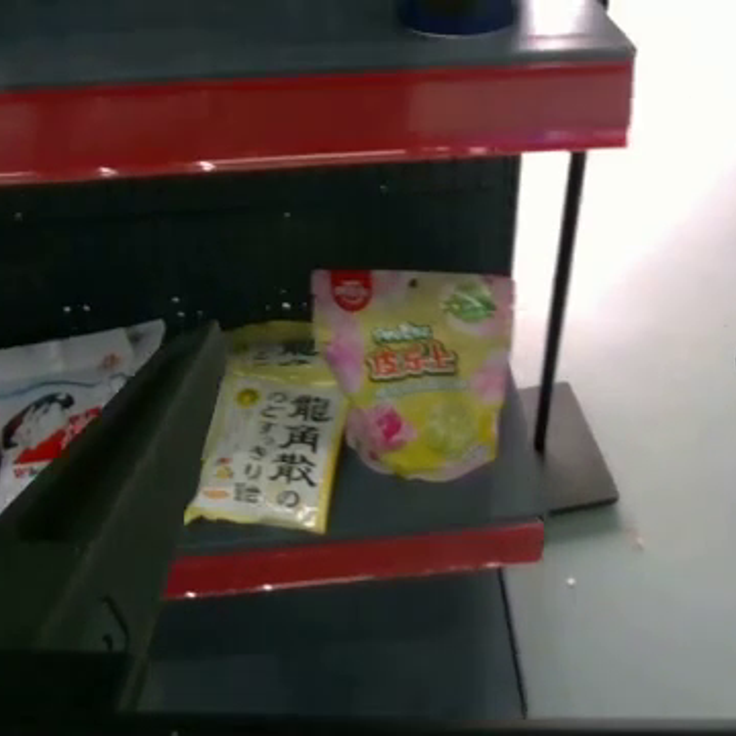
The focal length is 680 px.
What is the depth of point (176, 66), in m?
0.307
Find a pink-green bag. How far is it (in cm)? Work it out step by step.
Location: (414, 369)
Endpoints: (333, 371), (505, 380)
Apparent size = √((505 − 333)² + (380 − 371)²) = 172 px
Real size ≈ 15.1 cm
Distance from the camera = focal length × real size / apparent size = 680 × 15.1 / 172 = 59.7 cm
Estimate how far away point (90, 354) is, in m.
0.700
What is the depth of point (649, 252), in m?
1.745
